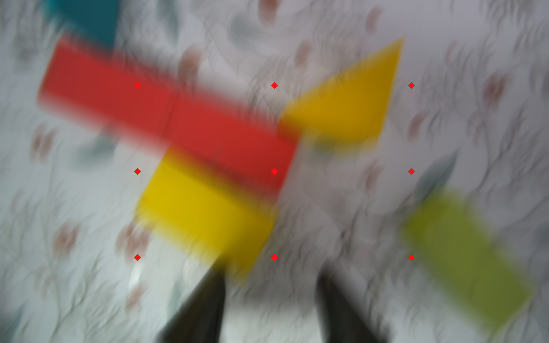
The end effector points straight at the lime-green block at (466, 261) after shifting 9.6 cm to the right and 0.7 cm up.
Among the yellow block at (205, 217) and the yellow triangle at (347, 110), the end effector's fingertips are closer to the yellow block.
